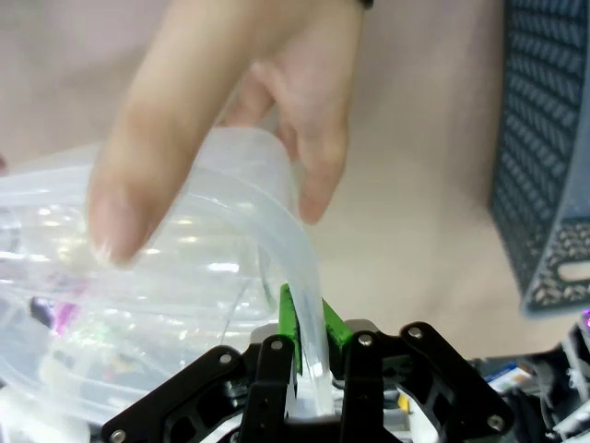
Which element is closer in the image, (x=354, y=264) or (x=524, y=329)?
(x=354, y=264)

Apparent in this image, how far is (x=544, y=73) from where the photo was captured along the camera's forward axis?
0.159 metres

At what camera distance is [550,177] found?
0.172 m

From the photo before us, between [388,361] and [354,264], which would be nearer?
[388,361]

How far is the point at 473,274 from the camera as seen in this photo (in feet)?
1.181

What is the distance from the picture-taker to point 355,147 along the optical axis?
11.13 inches

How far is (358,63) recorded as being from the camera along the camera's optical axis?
0.784 ft

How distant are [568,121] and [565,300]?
0.166 metres

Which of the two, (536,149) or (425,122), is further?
(425,122)

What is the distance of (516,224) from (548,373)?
2.039 meters

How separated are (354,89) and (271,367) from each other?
22.5 cm

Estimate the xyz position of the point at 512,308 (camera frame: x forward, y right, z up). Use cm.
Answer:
(39.2, 30.4, -11.3)

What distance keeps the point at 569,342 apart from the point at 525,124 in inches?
67.92

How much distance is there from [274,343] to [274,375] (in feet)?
0.052

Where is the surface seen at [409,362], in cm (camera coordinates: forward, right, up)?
(10.7, 4.0, -4.7)

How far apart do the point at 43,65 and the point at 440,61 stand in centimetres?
37.9

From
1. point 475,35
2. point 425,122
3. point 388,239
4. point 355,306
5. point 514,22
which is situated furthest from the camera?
point 355,306

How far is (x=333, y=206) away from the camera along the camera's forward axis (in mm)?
321

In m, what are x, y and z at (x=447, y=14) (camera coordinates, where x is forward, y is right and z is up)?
(0.204, 0.118, 0.166)

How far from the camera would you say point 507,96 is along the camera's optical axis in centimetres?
22.7

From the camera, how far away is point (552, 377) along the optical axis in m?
1.449

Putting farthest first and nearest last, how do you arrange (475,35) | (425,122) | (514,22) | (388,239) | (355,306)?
(355,306)
(388,239)
(425,122)
(475,35)
(514,22)

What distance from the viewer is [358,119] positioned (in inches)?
10.51
